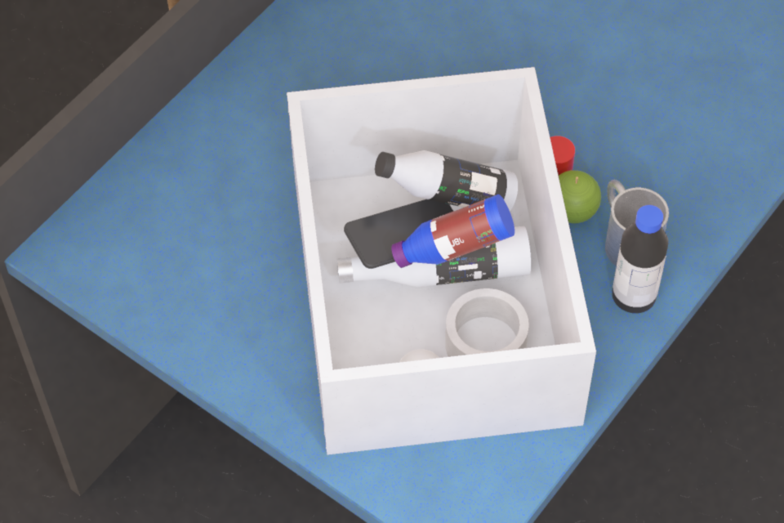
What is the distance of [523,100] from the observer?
2.171 meters

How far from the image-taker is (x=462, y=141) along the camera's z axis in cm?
222.7

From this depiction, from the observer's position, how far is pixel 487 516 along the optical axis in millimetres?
2006

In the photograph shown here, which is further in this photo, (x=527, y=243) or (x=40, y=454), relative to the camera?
(x=40, y=454)

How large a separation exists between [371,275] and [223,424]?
2.467 ft

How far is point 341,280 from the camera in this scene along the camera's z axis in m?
2.140

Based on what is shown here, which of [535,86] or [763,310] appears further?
[763,310]

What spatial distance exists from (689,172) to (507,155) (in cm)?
23.4

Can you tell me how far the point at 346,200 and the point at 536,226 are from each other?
0.245 metres

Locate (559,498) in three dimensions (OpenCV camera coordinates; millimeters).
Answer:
(259, 366, 2735)

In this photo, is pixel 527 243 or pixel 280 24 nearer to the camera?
pixel 527 243

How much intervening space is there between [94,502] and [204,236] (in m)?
0.695

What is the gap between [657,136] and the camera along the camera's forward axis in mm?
2297

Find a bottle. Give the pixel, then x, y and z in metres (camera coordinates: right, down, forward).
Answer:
[447, 178], at (0.065, -0.098, 2.105)

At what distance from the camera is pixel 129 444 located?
9.160 ft

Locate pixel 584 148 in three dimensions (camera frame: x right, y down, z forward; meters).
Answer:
(0.248, -0.146, 2.288)

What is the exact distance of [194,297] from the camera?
2169 millimetres

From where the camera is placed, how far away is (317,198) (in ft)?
7.361
